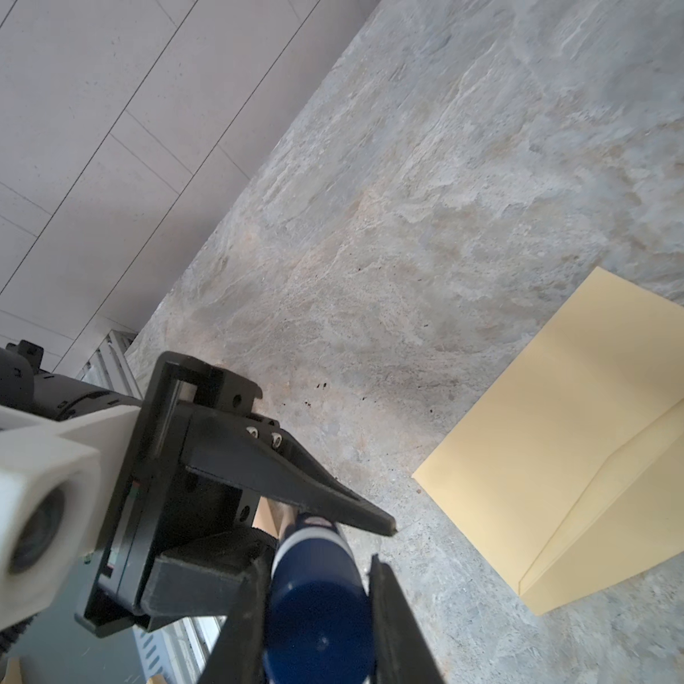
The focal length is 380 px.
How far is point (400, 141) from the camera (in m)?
0.468
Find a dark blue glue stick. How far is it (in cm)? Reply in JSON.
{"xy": [317, 639], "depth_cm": 7.8}
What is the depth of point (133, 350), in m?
0.636
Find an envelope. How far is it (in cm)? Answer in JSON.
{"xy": [587, 468], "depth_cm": 27.3}
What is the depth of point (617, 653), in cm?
23.8
